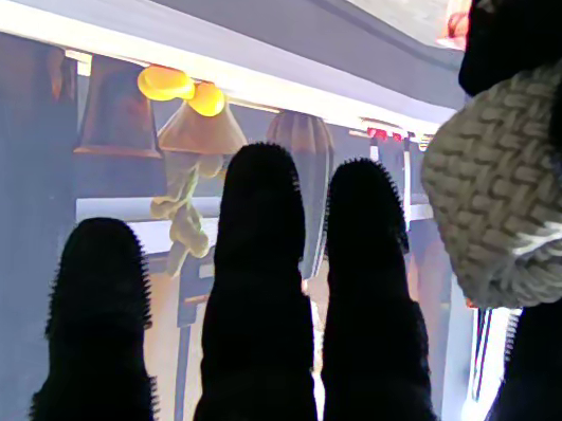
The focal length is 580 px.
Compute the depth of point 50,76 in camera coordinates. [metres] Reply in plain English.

Maybe 0.403 meters.

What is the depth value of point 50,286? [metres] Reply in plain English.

That's 0.418 meters.

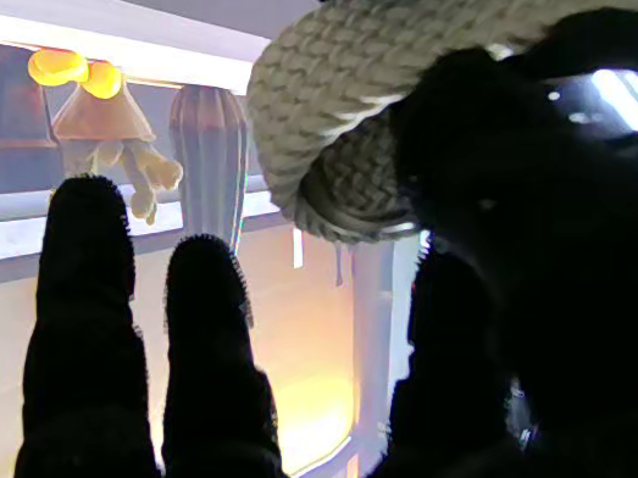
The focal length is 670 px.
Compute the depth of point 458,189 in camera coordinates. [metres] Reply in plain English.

Maybe 0.081 meters.

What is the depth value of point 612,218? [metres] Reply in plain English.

That's 0.069 meters.

